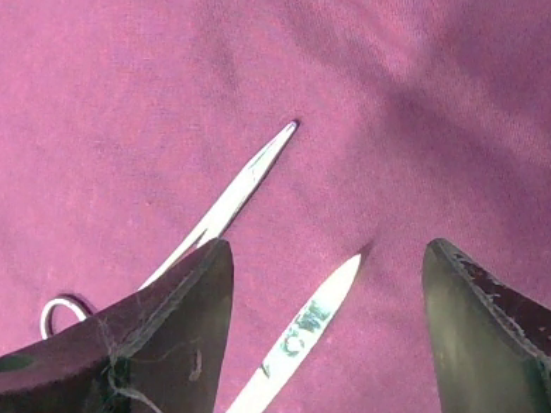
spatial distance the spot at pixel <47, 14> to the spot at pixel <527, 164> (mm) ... 181
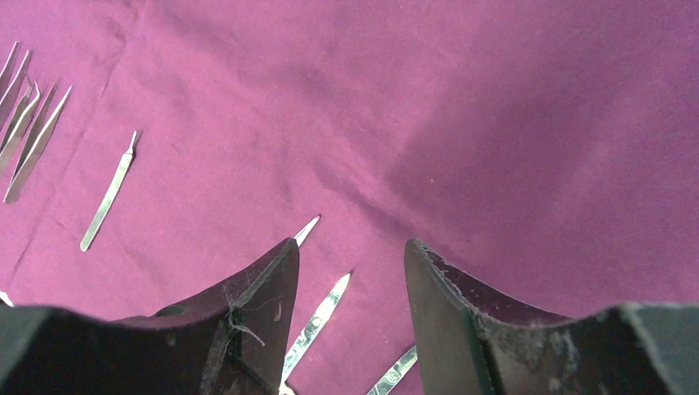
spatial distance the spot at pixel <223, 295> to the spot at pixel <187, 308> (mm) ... 11
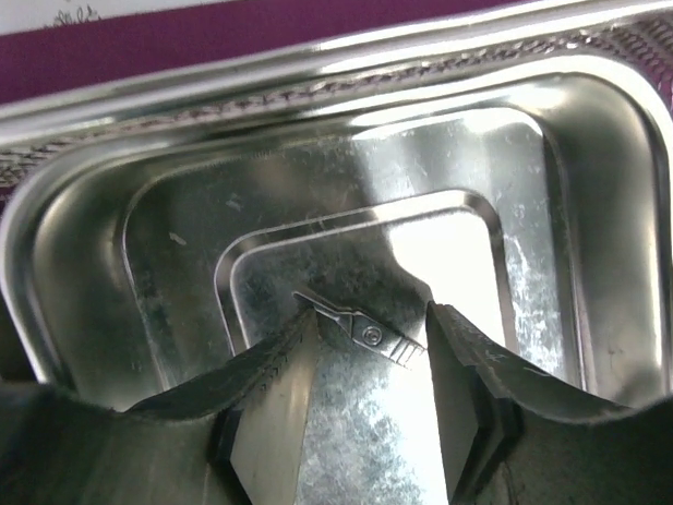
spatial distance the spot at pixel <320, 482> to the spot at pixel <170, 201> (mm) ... 109
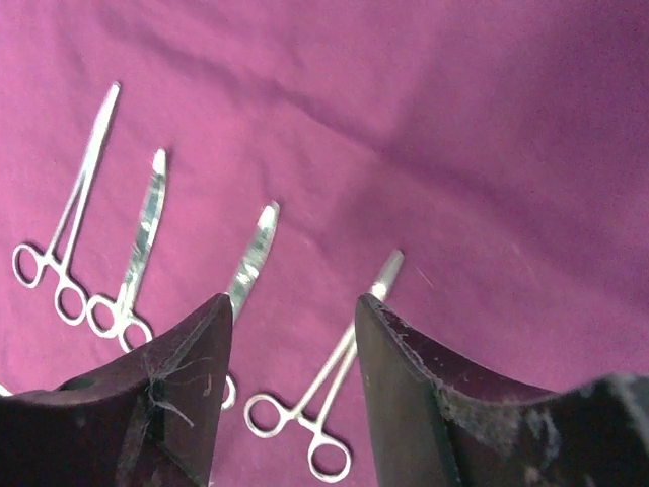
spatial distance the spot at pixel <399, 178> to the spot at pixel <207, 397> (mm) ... 133
